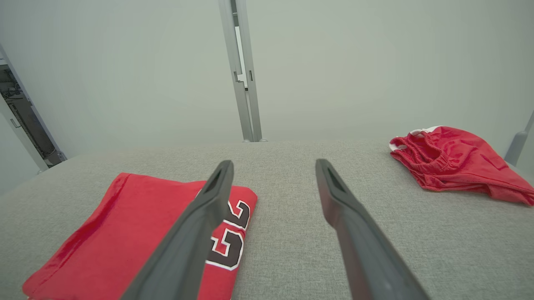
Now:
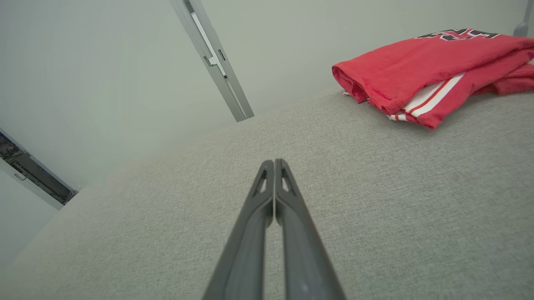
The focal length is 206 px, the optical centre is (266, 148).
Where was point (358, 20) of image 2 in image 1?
[381, 86]
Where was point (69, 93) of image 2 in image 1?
[95, 60]
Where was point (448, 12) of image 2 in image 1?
[462, 104]
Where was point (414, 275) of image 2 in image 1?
out of view
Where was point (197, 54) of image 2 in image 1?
[228, 67]
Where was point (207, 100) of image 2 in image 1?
[223, 110]
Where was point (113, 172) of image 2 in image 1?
[111, 150]
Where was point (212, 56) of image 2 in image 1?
[241, 73]
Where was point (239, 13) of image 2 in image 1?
[279, 46]
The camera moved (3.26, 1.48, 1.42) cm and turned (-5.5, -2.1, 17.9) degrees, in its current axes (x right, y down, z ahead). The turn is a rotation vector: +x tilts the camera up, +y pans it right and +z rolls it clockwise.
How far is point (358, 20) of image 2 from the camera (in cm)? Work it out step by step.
In image 1: (381, 86)
Lens distortion: small
With the camera's turn undone = (381, 86) rotated by (5.5, 2.1, -17.9) degrees = (367, 26)
Disparity in x = 367 - 358 = 9 px, too small to triangulate
Estimated depth ≈ 63.3 cm
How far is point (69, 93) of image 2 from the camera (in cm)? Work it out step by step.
In image 1: (95, 60)
Lens distortion: too large to triangulate
Estimated depth ≈ 75.3 cm
